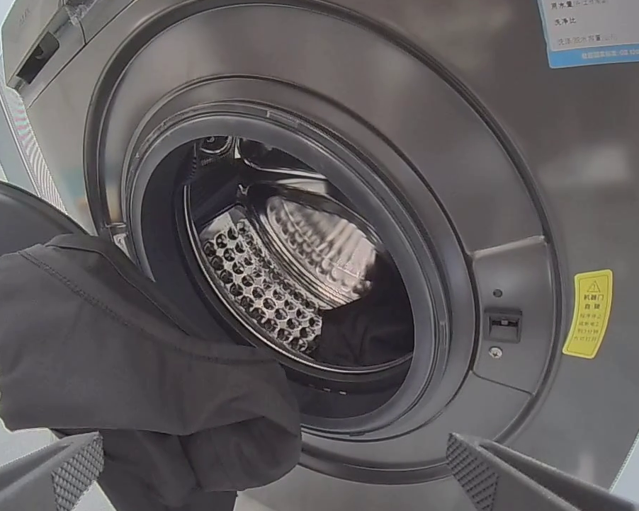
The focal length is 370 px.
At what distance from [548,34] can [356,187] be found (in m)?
0.12

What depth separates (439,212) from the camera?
0.20 metres

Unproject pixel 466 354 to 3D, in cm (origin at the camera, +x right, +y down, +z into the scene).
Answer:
(9.6, 6.3, 23.0)

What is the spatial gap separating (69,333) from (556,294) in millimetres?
261

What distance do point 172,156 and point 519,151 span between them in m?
0.25

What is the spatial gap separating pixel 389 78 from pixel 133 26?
0.19 meters

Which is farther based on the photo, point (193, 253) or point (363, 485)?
point (193, 253)

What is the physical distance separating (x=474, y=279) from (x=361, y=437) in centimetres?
20.2

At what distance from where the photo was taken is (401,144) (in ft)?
0.62

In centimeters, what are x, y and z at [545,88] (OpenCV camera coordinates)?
(9.8, -7.0, 13.8)

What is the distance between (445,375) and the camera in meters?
0.24

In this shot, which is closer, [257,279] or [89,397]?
[89,397]

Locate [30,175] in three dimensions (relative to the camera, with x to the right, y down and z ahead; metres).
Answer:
(-1.864, -0.527, 1.916)

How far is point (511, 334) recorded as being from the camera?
0.21 meters

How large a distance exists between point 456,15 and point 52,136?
41.9cm

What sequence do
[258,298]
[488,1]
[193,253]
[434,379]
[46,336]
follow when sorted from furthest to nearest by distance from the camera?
[258,298] → [193,253] → [434,379] → [46,336] → [488,1]

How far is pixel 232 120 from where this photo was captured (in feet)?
0.74

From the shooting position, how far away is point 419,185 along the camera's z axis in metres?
0.20

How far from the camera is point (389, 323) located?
463 mm

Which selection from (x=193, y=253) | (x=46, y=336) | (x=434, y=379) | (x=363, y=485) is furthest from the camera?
(x=193, y=253)

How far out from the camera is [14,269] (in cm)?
17.2

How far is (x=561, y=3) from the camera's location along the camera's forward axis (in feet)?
0.39

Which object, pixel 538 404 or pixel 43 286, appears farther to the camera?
pixel 538 404
